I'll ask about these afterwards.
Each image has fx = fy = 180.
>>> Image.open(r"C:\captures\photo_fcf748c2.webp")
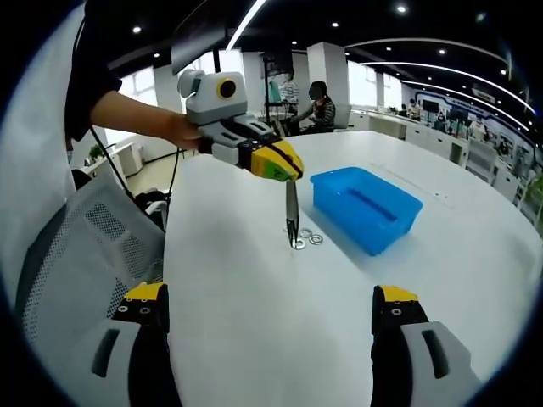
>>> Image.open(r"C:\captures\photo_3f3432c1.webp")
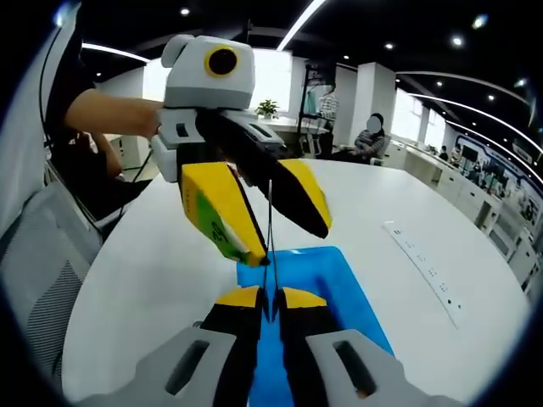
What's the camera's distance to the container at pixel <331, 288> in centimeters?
roughly 20 cm
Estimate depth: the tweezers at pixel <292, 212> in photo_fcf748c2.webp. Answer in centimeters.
roughly 19 cm
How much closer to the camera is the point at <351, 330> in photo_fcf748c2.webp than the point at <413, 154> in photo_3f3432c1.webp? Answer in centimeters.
193 cm
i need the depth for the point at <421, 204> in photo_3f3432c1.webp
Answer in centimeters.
roughly 46 cm
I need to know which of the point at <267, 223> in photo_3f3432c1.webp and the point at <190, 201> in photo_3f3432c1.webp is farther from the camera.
the point at <267, 223> in photo_3f3432c1.webp
